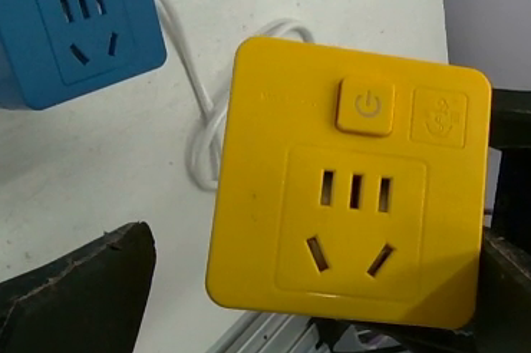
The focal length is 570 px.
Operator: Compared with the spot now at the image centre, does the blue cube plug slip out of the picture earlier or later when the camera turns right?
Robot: Earlier.
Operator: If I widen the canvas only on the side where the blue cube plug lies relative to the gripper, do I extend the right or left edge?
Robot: Left.
